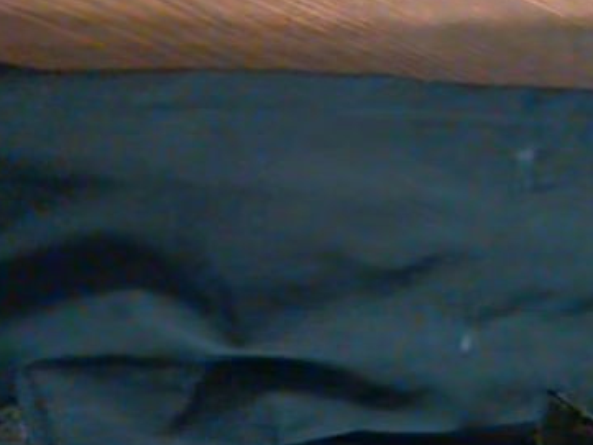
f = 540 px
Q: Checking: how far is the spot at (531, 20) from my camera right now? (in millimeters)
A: The camera is 280mm from the spot at (531, 20).
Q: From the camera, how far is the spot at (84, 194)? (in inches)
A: It's roughly 9.8in from the lens.
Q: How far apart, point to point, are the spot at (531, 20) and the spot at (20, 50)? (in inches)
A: Estimated: 9.9in.
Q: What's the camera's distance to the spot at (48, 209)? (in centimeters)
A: It's about 24.5cm away.
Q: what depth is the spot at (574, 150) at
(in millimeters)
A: 278mm, roughly.
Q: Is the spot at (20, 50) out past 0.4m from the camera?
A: no
